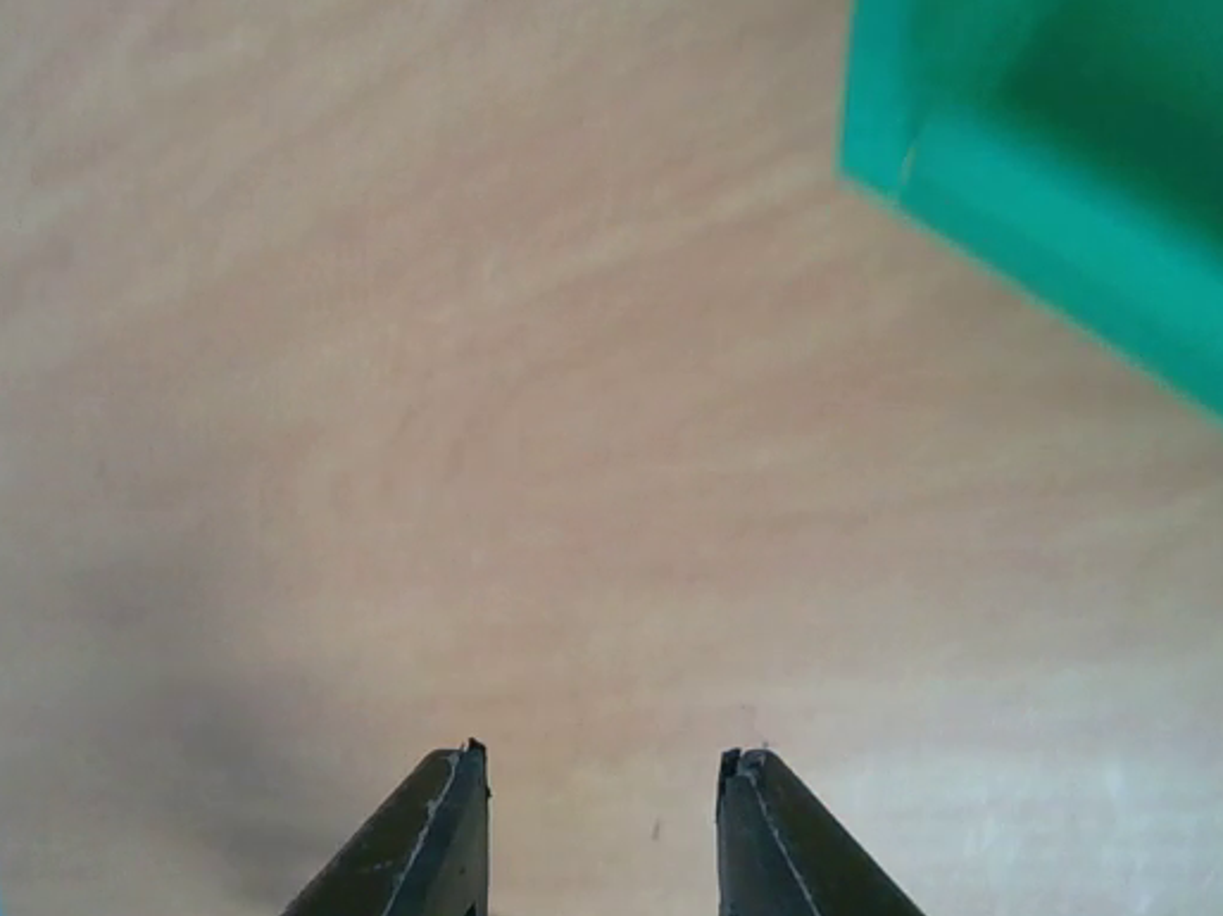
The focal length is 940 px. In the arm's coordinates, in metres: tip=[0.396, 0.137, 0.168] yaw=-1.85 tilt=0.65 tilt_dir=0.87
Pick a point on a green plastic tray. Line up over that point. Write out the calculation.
Green plastic tray: at (1107, 91)
Spot straight below the gripper: (979, 499)
Offset right in the picture: about 0.020 m
Offset up in the picture: about 0.088 m
Picture right, in the arm's axes = (cos(yaw), sin(yaw)) = (cos(-1.85), sin(-1.85)) = (-0.276, -0.961)
Picture up, in the arm's axes = (-sin(yaw), cos(yaw)) = (0.961, -0.276)
Move = offset right * picture right + offset up * picture up = 0.020 * (-0.276, -0.961) + 0.088 * (0.961, -0.276) = (0.079, -0.044) m
New position = tip + move = (0.396, 0.137) + (0.079, -0.044) = (0.475, 0.093) m
Distance to move = sqrt(0.079^2 + (-0.044)^2) = 0.090 m
Lined up before the move (within 0.02 m)? 0.090 >= 0.02, so no
